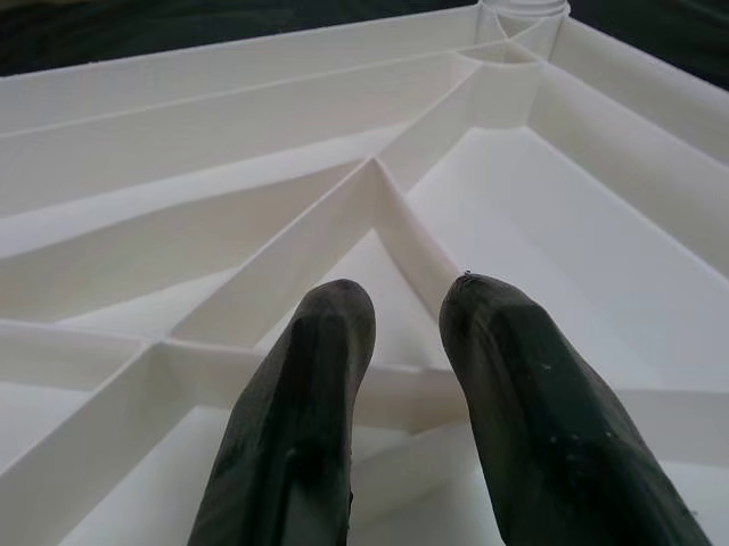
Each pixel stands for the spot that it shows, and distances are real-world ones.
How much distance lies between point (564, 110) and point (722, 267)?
10.1 centimetres

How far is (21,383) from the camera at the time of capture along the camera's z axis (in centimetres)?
12.9

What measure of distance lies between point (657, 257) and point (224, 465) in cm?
17.5

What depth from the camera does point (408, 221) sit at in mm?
164

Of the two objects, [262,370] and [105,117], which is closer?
[262,370]

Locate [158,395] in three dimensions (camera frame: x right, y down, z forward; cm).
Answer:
(-5.5, 3.2, 12.1)

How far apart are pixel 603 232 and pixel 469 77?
99 mm

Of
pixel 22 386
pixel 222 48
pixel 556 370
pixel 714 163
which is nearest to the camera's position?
pixel 556 370

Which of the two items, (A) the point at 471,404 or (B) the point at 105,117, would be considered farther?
(B) the point at 105,117

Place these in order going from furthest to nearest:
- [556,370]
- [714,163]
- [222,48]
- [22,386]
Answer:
[222,48] > [714,163] > [22,386] > [556,370]

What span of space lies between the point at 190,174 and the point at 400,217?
0.319ft

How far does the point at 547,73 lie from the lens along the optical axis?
0.755 ft

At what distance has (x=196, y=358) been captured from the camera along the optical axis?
0.395 ft

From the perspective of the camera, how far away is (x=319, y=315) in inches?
3.00

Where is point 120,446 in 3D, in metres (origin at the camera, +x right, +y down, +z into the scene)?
(-0.062, 0.044, 0.115)

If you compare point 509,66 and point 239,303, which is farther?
point 509,66

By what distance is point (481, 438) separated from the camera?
7.6 cm

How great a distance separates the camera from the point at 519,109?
0.775ft

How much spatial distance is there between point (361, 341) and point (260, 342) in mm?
71

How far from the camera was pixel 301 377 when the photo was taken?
0.065 metres

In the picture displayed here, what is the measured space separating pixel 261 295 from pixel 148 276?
0.135 feet

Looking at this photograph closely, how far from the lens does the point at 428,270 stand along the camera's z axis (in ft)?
0.512

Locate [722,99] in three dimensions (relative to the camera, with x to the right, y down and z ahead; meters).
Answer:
(0.143, -0.070, 0.183)
